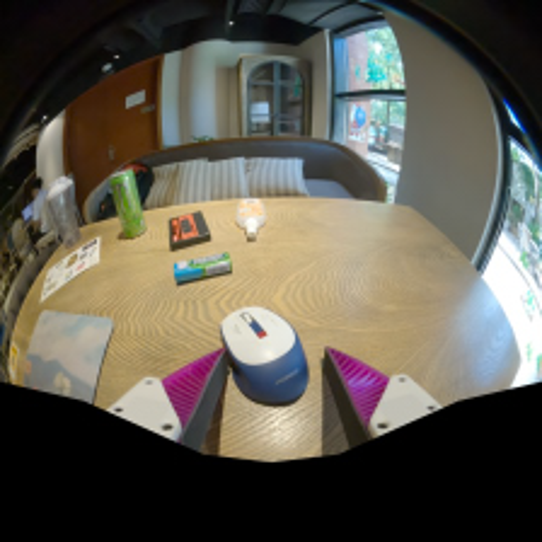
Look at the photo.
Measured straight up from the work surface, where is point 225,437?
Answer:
0.0 cm.
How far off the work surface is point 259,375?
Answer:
4.4 cm.
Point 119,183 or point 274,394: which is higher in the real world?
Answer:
Point 119,183.
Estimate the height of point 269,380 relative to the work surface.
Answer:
4.1 cm.
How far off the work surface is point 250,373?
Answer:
4.3 cm.
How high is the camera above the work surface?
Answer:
19.5 cm.
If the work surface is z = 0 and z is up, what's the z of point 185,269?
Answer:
2.1 cm.
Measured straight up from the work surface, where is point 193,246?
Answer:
0.0 cm.
